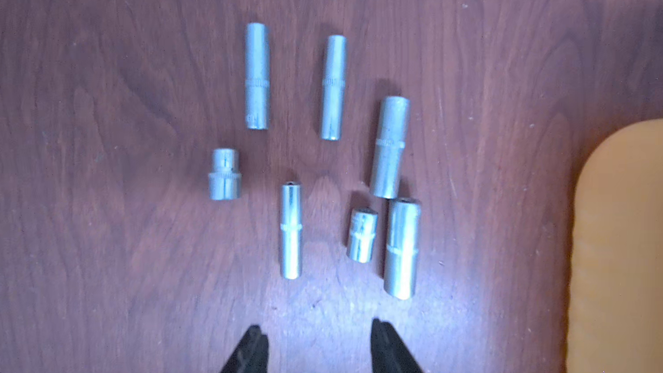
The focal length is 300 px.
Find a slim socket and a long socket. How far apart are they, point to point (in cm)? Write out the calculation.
Slim socket: at (336, 47), depth ≈ 14.7 cm
Long socket: at (291, 208), depth ≈ 15.3 cm
Offset across the image ≈ 7.8 cm
Depth offset = 15.3 − 14.7 = 0.6 cm
Distance = √(offset across the image² + depth offset²) = √(7.8² + 0.6²) = 7.8 cm
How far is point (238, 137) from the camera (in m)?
0.157
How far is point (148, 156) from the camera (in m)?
0.153
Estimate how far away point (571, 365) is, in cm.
17.3
